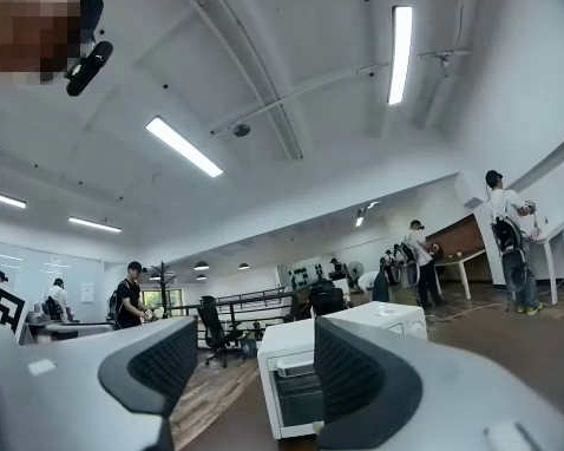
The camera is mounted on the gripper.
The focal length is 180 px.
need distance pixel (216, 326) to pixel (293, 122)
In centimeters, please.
Straight line: 340.5 centimeters.
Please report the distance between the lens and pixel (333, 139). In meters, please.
I'd estimate 3.242 meters.
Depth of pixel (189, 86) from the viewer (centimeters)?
It's roughly 175.8 centimeters from the lens.
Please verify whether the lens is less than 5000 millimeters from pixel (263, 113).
Yep
